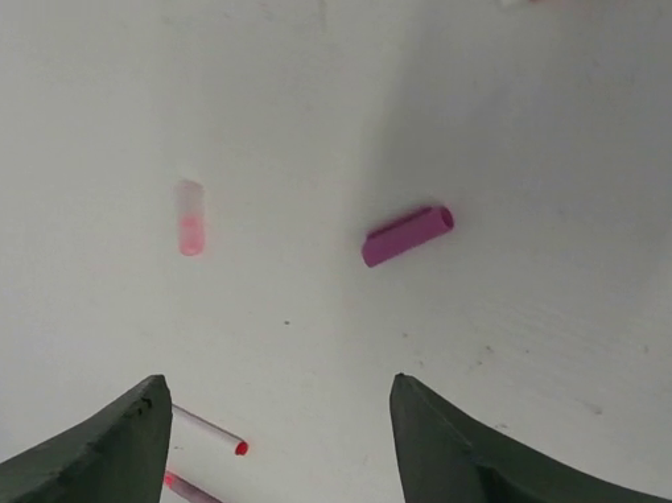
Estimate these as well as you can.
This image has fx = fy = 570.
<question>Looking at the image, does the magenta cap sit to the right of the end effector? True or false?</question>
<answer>true</answer>
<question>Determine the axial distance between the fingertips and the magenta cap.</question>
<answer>9.8 cm</answer>
